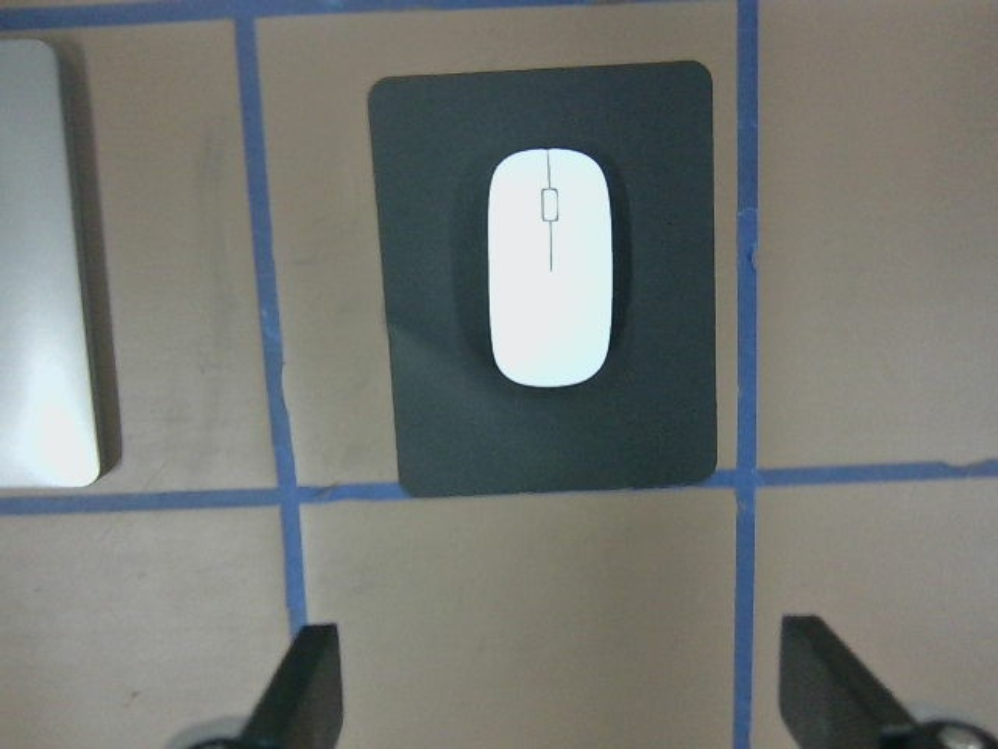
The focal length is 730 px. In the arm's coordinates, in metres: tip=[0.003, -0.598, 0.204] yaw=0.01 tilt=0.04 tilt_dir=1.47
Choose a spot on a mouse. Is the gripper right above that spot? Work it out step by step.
Mouse: pixel (549, 195)
Where the gripper would land: (525, 455)
Error right in the picture: about 0.013 m
Error up in the picture: about 0.127 m
Picture right, in the arm's axes = (cos(yaw), sin(yaw)) = (cos(0.01), sin(0.01)) = (1.000, 0.010)
Picture up, in the arm's axes = (-sin(yaw), cos(yaw)) = (-0.010, 1.000)
Move = error right * picture right + error up * picture up = 0.013 * (1.000, 0.010) + 0.127 * (-0.010, 1.000) = (0.012, 0.127) m
Goal = tip + move = (0.003, -0.598) + (0.012, 0.127) = (0.015, -0.471) m
Length of the move = sqrt(0.012^2 + 0.127^2) = 0.128 m
Lined up (within 0.02 m)? 0.128 >= 0.02, so no
